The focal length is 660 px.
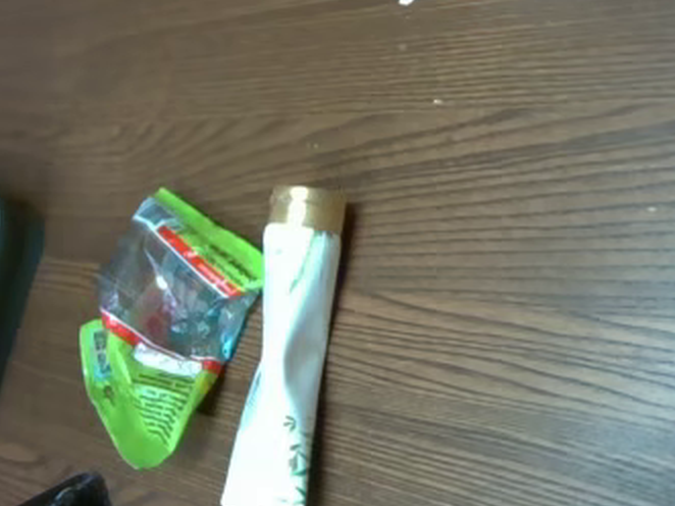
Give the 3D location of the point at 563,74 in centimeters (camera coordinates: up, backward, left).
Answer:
(10.6, -38.0, -13.5)

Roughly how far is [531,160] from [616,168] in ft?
0.167

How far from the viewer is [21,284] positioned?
64.7cm

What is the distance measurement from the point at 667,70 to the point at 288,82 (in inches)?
10.69

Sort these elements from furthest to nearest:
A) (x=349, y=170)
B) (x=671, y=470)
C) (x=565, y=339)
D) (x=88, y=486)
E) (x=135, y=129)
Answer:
(x=135, y=129), (x=349, y=170), (x=565, y=339), (x=671, y=470), (x=88, y=486)

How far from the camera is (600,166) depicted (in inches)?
13.99

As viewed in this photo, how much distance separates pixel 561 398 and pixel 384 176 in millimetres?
184

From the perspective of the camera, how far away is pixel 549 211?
0.367 metres

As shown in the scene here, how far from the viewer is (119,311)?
1.568 ft

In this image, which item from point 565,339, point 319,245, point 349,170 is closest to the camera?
point 565,339

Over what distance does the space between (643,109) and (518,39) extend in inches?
3.70

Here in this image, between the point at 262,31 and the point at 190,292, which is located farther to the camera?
the point at 262,31

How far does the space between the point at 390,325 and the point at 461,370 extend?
0.185ft

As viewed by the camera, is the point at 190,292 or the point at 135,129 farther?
the point at 135,129

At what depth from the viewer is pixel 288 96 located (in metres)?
0.503

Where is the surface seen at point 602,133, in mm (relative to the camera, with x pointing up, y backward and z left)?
(68, -358, -150)

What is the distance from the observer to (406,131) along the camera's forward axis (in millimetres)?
435

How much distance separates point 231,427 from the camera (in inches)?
18.44

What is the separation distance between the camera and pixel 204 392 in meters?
0.463

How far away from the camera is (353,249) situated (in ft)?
1.444

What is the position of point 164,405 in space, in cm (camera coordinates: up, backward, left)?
(-10.1, -45.7, 11.3)

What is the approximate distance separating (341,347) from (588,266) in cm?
16.6

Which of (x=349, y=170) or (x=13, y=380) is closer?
(x=349, y=170)
